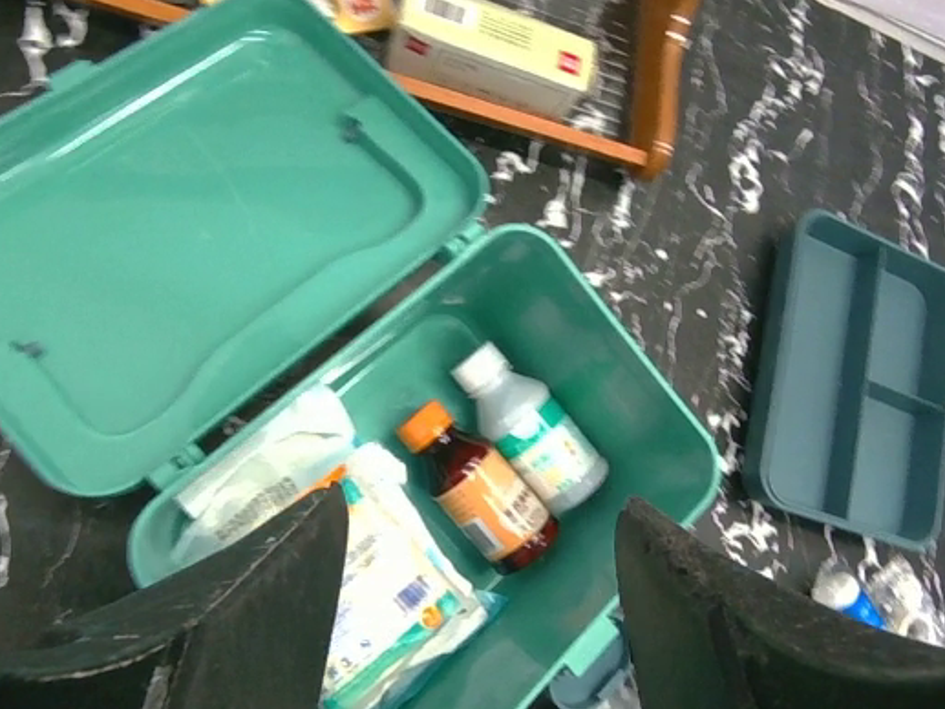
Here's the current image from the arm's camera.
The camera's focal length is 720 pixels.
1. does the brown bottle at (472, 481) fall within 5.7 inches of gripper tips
No
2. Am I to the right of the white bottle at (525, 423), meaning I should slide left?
No
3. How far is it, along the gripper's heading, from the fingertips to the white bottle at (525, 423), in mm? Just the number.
165
